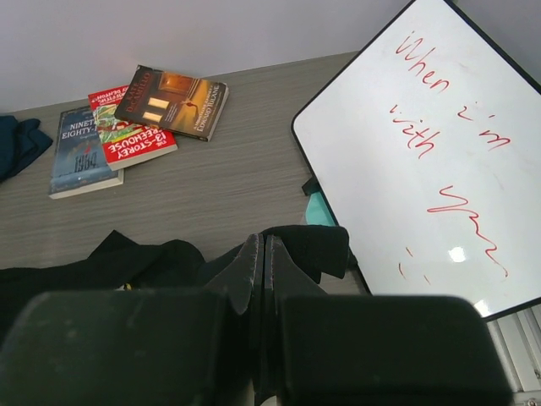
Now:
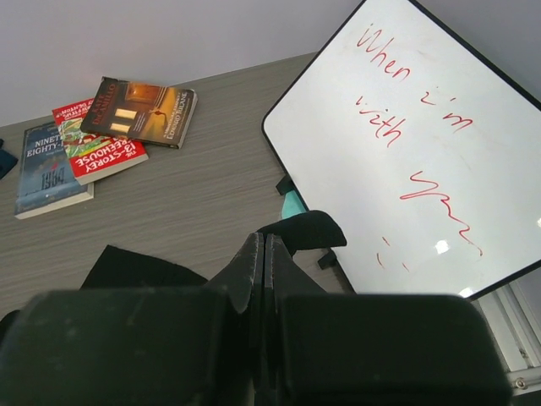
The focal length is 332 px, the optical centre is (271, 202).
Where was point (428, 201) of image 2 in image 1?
[456, 217]
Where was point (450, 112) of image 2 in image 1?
[487, 129]
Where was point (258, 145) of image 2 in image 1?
[286, 143]
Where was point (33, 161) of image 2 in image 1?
[67, 143]
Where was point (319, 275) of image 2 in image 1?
[339, 278]
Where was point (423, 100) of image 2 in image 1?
[459, 114]
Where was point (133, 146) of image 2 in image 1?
[163, 136]
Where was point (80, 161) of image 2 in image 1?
[113, 147]
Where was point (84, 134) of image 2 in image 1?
[118, 121]
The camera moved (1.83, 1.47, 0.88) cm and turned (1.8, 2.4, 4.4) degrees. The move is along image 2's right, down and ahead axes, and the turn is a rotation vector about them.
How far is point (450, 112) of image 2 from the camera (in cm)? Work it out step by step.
In image 1: (487, 129)
Lens distortion: small
With the camera's turn undone = (487, 129) rotated by (-1.8, -2.4, -4.4) degrees = (461, 126)
Shift in y = 126 - 112 = 14 px
Pixels from centre = 126 - 202 = -76 px
Depth = (focal length · move down - pixels from centre · move ahead) / shift = (332 · 1.47 - (-76) · 0.88) / 14 = (488.04 - (-66.88)) / 14 = 554.92 / 14 = 39.6 cm
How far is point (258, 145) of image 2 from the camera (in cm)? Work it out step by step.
In image 1: (286, 143)
Lens distortion: small
With the camera's turn undone = (286, 143) rotated by (-1.8, -2.4, -4.4) degrees = (268, 153)
Shift in x = 268 - 258 = 10 px
Pixels from centre = 268 - 271 = -3 px
Depth = (focal length · move right - pixels from centre · move ahead) / shift = (332 · 1.83 - (-3) · 0.88) / 10 = (607.56 - (-2.64)) / 10 = 610.2 / 10 = 61.0 cm
